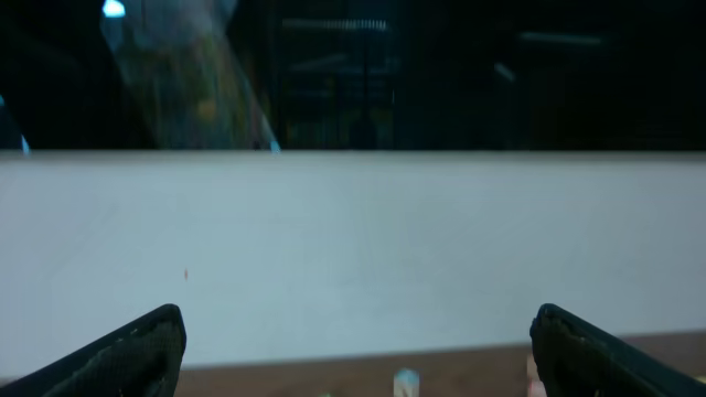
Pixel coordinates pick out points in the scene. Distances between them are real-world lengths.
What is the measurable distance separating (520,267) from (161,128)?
711mm

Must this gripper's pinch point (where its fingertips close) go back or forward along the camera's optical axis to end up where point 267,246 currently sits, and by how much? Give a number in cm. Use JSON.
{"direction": "forward", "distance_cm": 54.6}

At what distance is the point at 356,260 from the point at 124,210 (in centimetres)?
41.3

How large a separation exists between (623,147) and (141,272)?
0.96 metres

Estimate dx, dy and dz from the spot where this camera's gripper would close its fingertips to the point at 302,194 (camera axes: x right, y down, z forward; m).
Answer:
(-0.093, -0.042, 0.545)

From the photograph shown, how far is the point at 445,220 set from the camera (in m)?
0.68

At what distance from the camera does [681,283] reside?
74.8cm

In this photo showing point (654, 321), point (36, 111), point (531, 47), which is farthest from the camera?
point (654, 321)

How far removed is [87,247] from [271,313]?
334 millimetres

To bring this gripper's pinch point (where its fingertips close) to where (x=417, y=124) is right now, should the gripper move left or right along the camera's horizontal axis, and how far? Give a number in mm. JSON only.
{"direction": "right", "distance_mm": 116}

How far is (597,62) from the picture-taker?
2.289 ft

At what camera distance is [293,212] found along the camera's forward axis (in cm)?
64.1

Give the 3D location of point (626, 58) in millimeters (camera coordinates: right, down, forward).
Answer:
(537, -279, 704)

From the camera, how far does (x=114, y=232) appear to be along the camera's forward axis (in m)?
0.61

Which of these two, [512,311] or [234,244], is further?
[512,311]

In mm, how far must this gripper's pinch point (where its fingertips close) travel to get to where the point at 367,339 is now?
627

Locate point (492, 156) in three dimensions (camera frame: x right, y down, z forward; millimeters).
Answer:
(259, -82, 678)

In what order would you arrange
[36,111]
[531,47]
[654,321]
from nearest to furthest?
[36,111] < [531,47] < [654,321]

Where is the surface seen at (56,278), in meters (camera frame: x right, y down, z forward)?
(-0.511, 0.135, 0.605)

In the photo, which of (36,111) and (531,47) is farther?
(531,47)

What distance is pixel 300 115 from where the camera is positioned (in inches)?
25.15

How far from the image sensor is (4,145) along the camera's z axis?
0.59m

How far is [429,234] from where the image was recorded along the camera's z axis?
67.4 centimetres

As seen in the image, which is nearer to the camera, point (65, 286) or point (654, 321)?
point (65, 286)

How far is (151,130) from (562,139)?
76.6 centimetres

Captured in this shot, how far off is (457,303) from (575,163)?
35.8 cm

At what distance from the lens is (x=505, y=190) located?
0.68m
